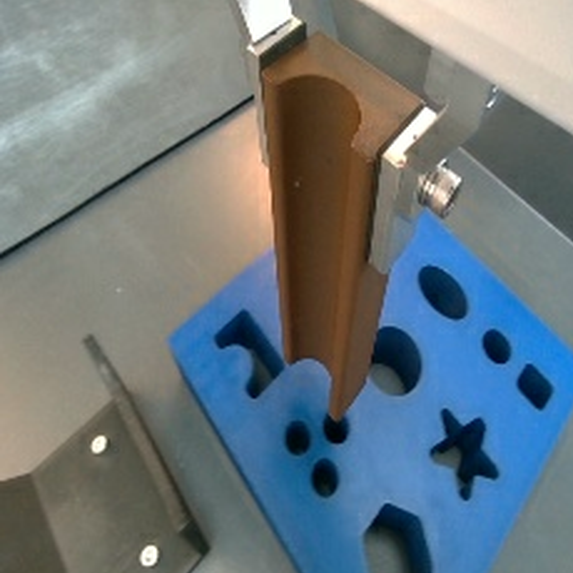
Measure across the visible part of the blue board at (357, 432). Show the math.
Real span ≈ 22.8 cm
Edges: (265, 514), (512, 296)
Span in pixels = sqrt((512 - 265)^2 + (514 - 296)^2) = 329 px
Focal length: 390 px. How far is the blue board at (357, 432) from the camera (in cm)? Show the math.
Distance from the camera = focal length * real span / span in pixels = 390 * 22.8 / 329 = 27.0 cm
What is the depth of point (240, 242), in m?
0.393
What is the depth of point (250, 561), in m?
0.270
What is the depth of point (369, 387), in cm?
27.7
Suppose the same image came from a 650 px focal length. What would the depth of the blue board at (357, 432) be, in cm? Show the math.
Distance from the camera = focal length * real span / span in pixels = 650 * 22.8 / 329 = 45.0 cm
